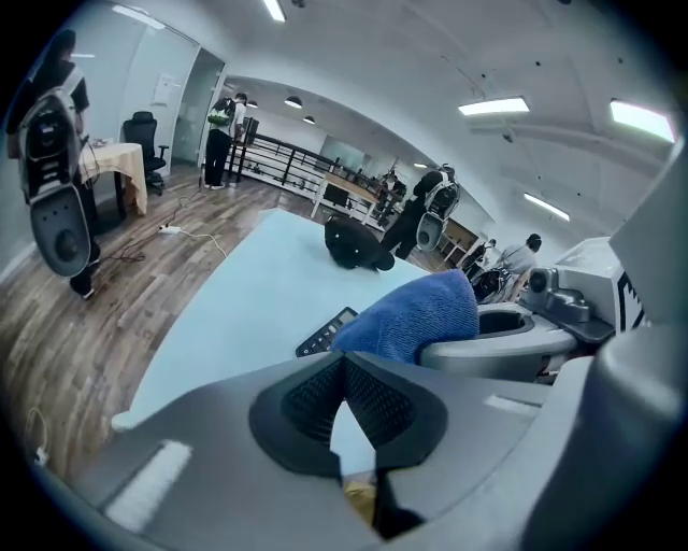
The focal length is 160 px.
Q: Need the farther of the spot at (216, 211) and the spot at (342, 184) from the camera.
A: spot at (342, 184)
Q: Checking: how far is the spot at (241, 266) from my camera right now (feet)? Leave out the unit.
A: 1.1
Q: Please compute the straight-line distance between the spot at (342, 184) and the spot at (327, 257). Answer in feet. Leave out the unit.
A: 8.5
Q: Checking: how far is the spot at (376, 200) from my camera right now (feet)? Leave out the unit.
A: 9.0
Q: Between the spot at (278, 283) and the spot at (251, 181), which is nearer the lens?
A: spot at (278, 283)
